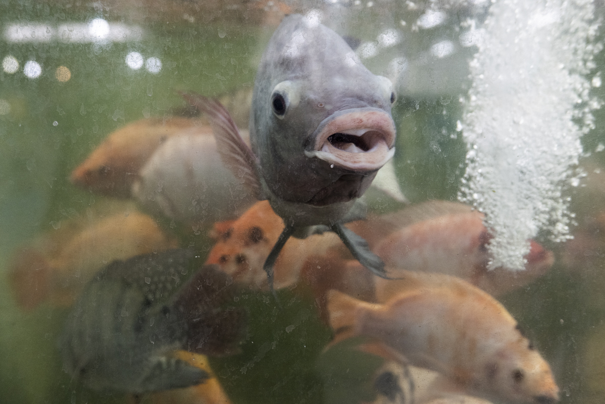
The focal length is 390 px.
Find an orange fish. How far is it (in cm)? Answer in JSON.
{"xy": [457, 251], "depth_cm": 36.1}
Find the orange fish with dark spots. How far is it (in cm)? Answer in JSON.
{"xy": [257, 245], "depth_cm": 30.8}
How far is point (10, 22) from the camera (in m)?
0.280
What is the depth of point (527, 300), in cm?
37.1
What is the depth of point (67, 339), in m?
0.287
